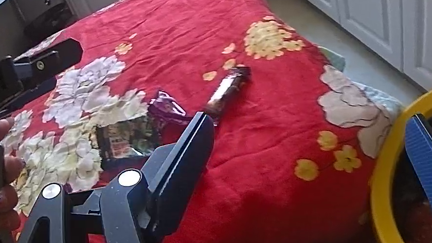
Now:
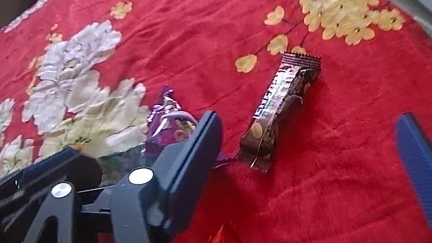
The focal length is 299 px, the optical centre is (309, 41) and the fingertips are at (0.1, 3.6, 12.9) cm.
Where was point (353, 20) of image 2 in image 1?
[272, 46]
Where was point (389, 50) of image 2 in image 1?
[290, 61]
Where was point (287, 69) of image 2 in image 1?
[231, 75]
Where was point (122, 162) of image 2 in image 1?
[131, 124]
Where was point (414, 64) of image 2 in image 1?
[304, 67]
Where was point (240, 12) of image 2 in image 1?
[207, 47]
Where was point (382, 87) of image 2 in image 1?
[282, 80]
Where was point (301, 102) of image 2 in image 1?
[238, 90]
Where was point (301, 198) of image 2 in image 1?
[233, 137]
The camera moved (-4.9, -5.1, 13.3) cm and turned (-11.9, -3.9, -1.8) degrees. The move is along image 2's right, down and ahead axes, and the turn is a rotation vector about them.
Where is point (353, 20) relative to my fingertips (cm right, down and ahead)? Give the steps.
Same point in image 1: (272, 46)
Lens distortion: small
Corrected for the turn = (272, 46) rotated by (11.9, 3.9, 1.8) degrees = (293, -18)
Shift in x = 293 - 353 = -60 px
Pixels from centre = 293 - 309 = -16 px
Depth = (focal length × move right - pixels from centre × move ahead) / shift = (299 × (-4.9) - (-16) × 13.3) / (-60) = (-1465.1 - (-212.8)) / (-60) = -1252.3 / (-60) = 20.9 cm
Right of the camera = (x - centre x) × depth / focal length = (353 - 309) × 20.9 / 299 = 3.1 cm
Down from the camera = (y - centre y) × depth / focal length = (20 - 41) × 20.9 / 299 = -1.5 cm
From the fingertips = (right, down, depth) - fingertips = (3.1, -1.5, 20.9) - (0.1, 3.6, 12.9) = (3.0, -5.1, 8.0) cm
Between the fingers? no
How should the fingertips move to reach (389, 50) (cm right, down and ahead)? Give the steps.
Same point in image 1: (290, 61)
Lens distortion: small
Corrected for the turn = (290, 61) rotated by (11.9, 3.9, 1.8) degrees = (311, -2)
Shift in x = 311 - 389 = -78 px
Pixels from centre = 311 - 309 = 2 px
Depth = (focal length × move right - pixels from centre × move ahead) / shift = (299 × (-4.9) - 2 × 13.3) / (-78) = (-1465.1 - 26.6) / (-78) = -1491.7 / (-78) = 19.1 cm
Right of the camera = (x - centre x) × depth / focal length = (389 - 309) × 19.1 / 299 = 5.1 cm
Down from the camera = (y - centre y) × depth / focal length = (50 - 41) × 19.1 / 299 = 0.6 cm
From the fingertips = (right, down, depth) - fingertips = (5.1, 0.6, 19.1) - (0.1, 3.6, 12.9) = (5.0, -3.0, 6.2) cm
Between the fingers? no
